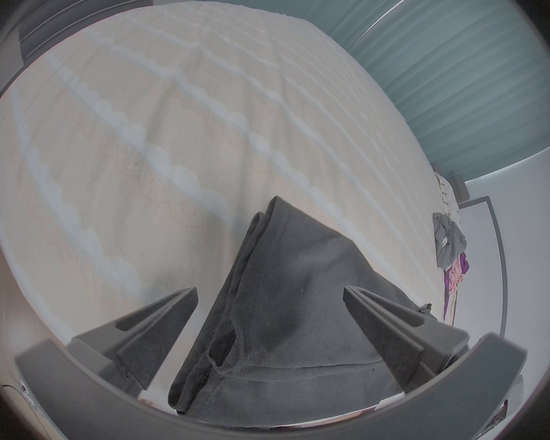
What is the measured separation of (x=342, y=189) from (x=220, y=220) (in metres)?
0.155

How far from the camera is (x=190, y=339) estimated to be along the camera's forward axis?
0.282 ft

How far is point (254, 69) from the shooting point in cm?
16.8

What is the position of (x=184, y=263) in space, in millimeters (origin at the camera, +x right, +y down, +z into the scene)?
(-61, 30, 96)

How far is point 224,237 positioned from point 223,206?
0.93 inches

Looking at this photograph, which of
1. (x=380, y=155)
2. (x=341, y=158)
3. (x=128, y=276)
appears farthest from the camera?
(x=380, y=155)

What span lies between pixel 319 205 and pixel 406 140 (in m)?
0.738

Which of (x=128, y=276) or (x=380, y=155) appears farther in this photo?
(x=380, y=155)

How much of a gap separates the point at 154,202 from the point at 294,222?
11.3cm

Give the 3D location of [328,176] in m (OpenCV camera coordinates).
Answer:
(0.066, -0.052, 0.186)

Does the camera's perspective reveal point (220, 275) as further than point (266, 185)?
No

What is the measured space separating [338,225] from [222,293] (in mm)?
139

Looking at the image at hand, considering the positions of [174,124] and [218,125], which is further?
[218,125]

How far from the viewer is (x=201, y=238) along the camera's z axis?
4.16 inches

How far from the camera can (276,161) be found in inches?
5.94

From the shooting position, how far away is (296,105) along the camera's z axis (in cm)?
18.9

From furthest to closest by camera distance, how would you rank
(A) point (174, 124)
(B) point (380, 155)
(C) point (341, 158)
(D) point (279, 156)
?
(B) point (380, 155) → (C) point (341, 158) → (D) point (279, 156) → (A) point (174, 124)

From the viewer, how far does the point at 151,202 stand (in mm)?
92

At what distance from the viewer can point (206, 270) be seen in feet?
0.338

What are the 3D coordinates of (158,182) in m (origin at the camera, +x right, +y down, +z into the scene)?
(-0.083, -0.026, 0.096)

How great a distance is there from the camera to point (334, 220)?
0.174 metres

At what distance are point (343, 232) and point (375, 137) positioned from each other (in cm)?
29.7

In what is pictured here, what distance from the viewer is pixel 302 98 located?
20.1 cm
